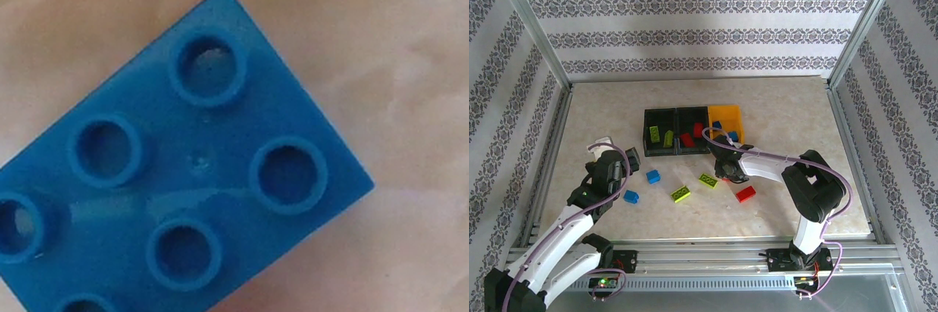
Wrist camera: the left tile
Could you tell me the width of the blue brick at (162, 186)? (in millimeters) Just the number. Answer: 31
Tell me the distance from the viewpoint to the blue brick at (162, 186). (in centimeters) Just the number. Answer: 7.4
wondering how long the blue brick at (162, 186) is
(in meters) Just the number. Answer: 0.046
